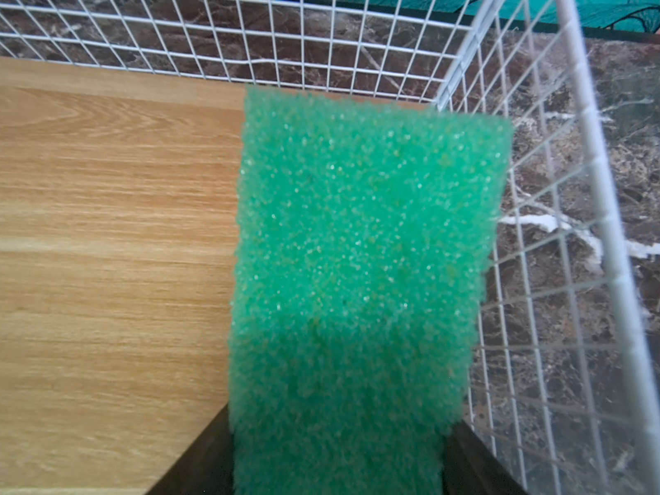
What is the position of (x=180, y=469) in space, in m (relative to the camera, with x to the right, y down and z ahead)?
(-0.034, 0.048, 0.064)

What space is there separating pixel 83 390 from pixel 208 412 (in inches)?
1.84

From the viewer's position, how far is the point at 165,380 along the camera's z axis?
0.350ft

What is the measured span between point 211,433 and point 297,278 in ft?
0.155

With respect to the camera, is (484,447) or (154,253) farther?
(154,253)

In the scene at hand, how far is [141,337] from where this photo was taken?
11.1 cm

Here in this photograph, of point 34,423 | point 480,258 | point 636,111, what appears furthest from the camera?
point 636,111

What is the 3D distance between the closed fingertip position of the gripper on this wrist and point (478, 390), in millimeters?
78

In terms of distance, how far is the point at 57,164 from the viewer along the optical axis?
0.130 meters

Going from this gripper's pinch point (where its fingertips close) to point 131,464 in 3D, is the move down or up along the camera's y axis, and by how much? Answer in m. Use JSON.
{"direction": "down", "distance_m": 0.019}

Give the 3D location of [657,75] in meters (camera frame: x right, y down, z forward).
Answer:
(0.227, -0.112, 0.191)

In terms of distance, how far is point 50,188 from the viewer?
126 mm

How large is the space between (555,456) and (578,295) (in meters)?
0.075

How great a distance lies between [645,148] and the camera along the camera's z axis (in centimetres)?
17.3

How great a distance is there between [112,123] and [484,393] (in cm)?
21.4

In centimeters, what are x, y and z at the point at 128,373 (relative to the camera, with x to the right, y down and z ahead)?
(-7.7, 4.5, 10.6)

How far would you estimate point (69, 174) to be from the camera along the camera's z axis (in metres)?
0.129

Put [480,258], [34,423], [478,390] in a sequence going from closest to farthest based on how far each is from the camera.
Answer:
[480,258] → [34,423] → [478,390]

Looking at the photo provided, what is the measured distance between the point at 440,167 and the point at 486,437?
122 mm

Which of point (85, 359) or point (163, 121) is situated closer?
point (85, 359)

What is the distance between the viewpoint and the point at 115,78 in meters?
0.146

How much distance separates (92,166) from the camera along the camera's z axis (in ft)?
0.429

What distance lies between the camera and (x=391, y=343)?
0.213 feet

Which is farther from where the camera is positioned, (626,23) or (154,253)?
(626,23)

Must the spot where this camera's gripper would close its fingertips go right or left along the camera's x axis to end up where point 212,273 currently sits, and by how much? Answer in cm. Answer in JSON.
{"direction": "left", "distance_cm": 5.1}

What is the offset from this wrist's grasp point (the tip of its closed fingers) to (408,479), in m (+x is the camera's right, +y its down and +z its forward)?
(0.019, 0.001, -0.026)

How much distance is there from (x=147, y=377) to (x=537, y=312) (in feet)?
0.591
